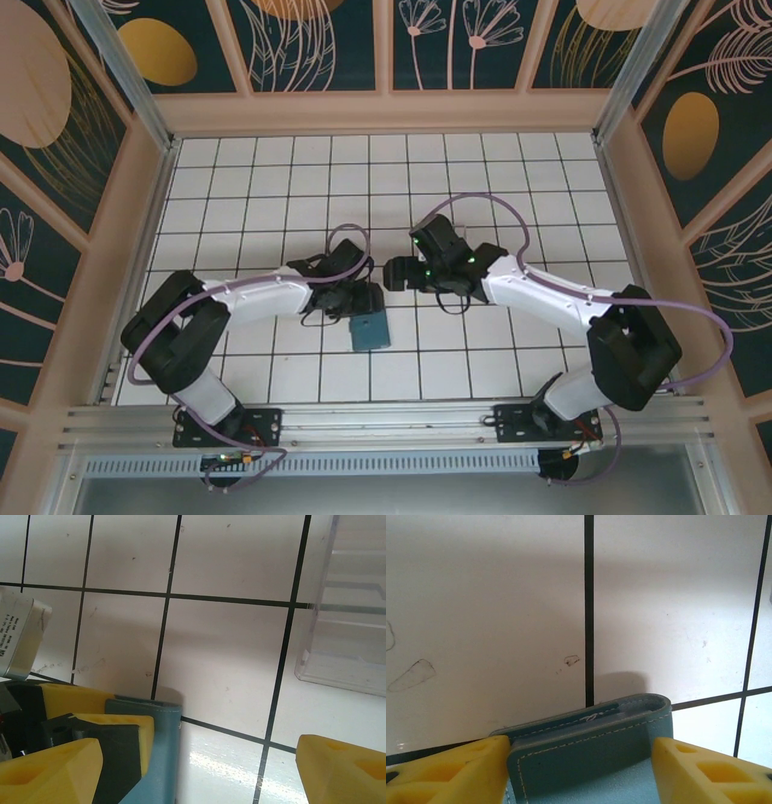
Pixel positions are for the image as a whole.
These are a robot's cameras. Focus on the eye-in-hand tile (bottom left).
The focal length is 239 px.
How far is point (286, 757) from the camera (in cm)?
16.7
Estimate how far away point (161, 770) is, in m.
0.184
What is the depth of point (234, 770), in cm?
18.1
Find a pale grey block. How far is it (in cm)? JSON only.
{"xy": [18, 631], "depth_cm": 12.0}
